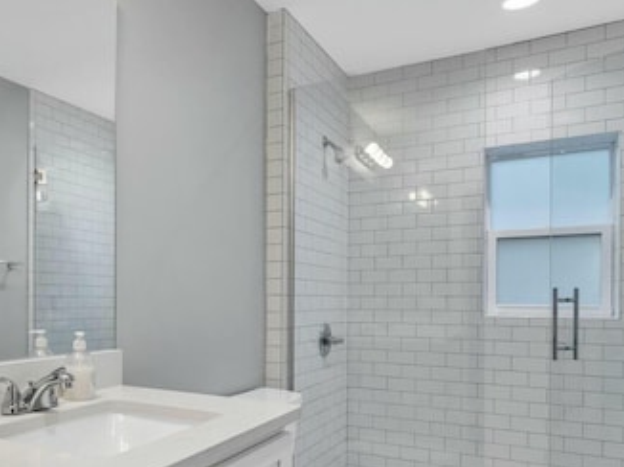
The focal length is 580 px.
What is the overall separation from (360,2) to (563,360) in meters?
1.85

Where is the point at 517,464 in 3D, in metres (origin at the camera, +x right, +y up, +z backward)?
(1.00, -1.17, -3.09)

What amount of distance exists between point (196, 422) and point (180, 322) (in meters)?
0.73

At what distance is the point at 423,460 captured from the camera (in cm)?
318

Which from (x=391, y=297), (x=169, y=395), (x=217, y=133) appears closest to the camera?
(x=169, y=395)

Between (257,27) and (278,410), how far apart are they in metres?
1.94

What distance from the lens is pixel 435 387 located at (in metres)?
3.21

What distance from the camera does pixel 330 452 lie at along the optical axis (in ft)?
9.85

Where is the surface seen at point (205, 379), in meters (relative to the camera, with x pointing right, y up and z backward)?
(-0.39, -0.54, -2.08)

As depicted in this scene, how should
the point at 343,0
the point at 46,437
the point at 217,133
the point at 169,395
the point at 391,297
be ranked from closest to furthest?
the point at 46,437 → the point at 169,395 → the point at 217,133 → the point at 343,0 → the point at 391,297

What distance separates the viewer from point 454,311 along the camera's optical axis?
10.7 ft

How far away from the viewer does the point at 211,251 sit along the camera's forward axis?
2.19 metres

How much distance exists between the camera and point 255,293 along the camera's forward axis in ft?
8.31

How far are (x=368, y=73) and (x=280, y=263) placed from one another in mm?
1521

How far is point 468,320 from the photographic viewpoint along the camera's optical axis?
323cm

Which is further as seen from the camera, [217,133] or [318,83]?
[318,83]

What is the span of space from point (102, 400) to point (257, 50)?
1834 mm

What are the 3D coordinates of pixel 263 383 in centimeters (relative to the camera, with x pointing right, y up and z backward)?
(-22, -67, -255)

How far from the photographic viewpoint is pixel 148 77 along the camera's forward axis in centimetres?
189

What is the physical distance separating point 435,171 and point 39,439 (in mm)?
2661

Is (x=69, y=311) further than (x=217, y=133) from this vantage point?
No

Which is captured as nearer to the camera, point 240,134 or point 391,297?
point 240,134

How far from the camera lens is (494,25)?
3.15 meters
